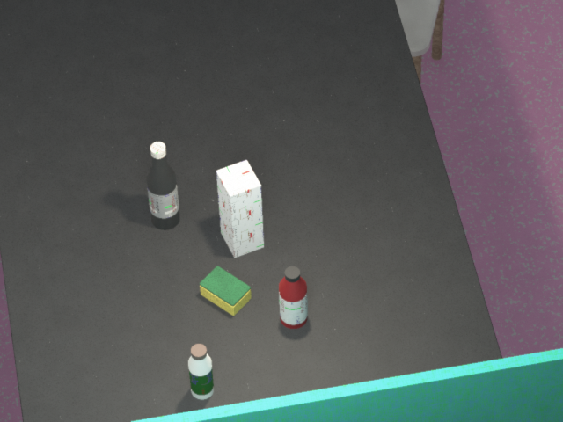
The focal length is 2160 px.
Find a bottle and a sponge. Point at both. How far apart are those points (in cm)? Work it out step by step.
Bottle: at (201, 373), depth: about 412.5 cm
Sponge: at (225, 290), depth: about 430.8 cm
Gap across the image: about 15.7 cm
Depth gap = 430.8 - 412.5 = 18.3 cm
Straight-line distance = sqrt(gap across the image^2 + depth gap^2) = sqrt(15.7^2 + 18.3^2) = 24.1 cm
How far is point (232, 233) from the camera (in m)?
4.340
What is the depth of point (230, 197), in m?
4.248
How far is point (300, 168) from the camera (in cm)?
454.4
